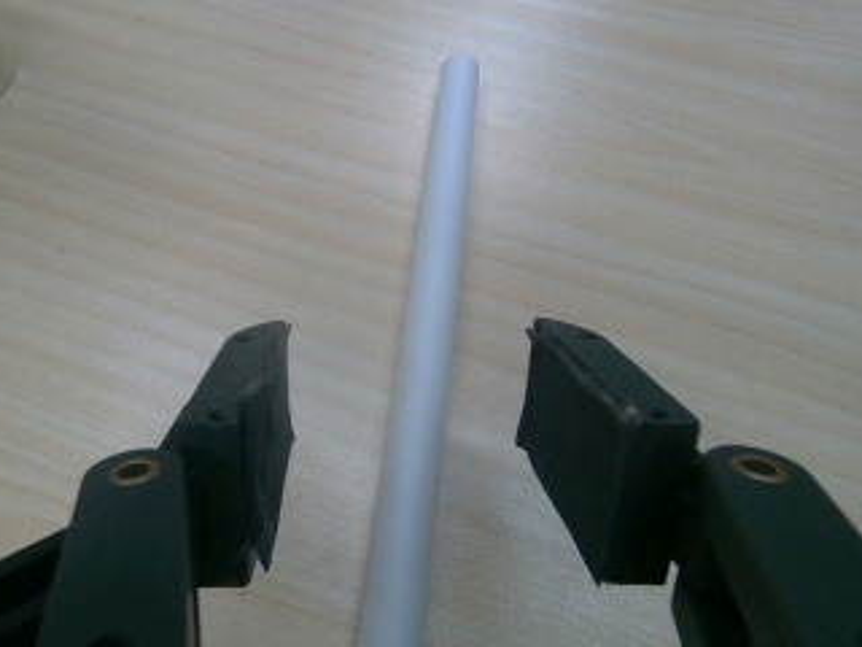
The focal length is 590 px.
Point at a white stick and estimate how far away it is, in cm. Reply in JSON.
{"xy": [391, 613], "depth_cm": 11.3}
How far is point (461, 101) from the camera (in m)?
0.19
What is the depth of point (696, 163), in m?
0.18
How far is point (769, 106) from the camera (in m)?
0.20
